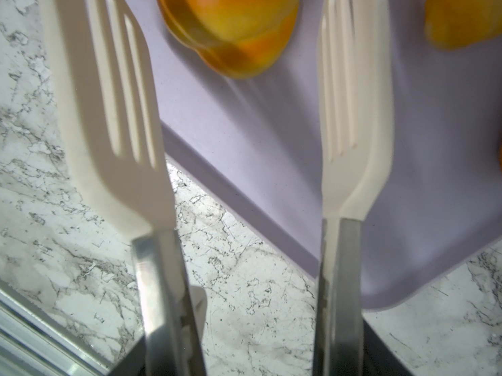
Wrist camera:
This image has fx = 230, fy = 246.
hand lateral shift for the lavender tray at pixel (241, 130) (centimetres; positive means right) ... -1
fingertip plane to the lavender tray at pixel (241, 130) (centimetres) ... 7
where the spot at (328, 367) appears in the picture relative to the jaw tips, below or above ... below
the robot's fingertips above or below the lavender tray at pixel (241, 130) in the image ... below
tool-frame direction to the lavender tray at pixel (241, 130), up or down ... up
